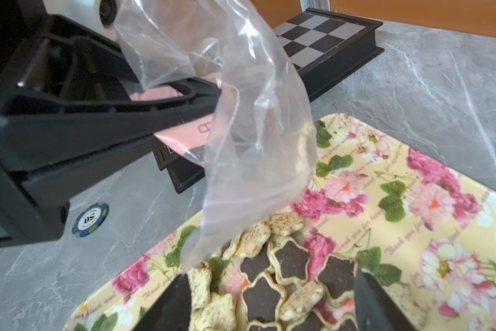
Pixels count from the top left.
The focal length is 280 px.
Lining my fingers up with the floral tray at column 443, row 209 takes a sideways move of 12 cm to the right.
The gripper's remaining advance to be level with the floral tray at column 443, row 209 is 10 cm.
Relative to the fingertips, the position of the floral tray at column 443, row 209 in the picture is higher.
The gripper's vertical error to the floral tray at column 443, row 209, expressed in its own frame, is 5 cm down.
